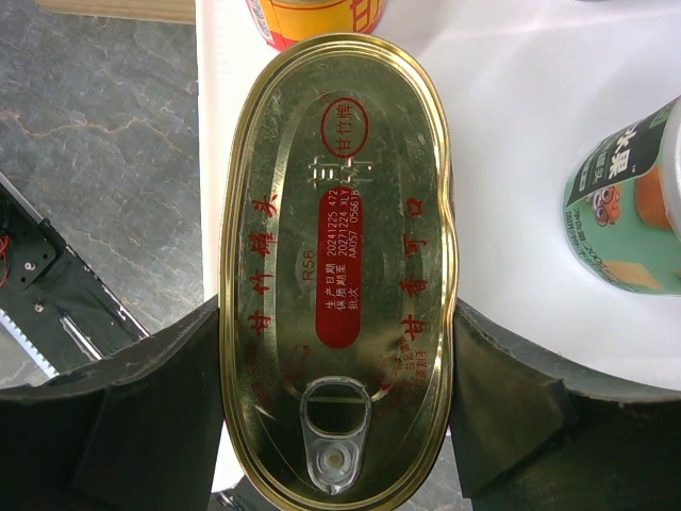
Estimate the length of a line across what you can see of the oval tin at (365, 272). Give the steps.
Actual size ≈ 6.8 cm
Edges: (221, 272), (457, 272)
Size in pixels = 457 − 221 = 236 px
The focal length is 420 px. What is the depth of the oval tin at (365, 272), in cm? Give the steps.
Depth = focal length × actual size / size in pixels = 420 × 6.8 / 236 = 12.1 cm
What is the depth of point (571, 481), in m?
0.07
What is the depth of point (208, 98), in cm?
17.4
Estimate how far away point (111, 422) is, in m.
0.07
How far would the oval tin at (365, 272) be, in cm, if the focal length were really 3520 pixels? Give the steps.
Depth = focal length × actual size / size in pixels = 3520 × 6.8 / 236 = 101.4 cm
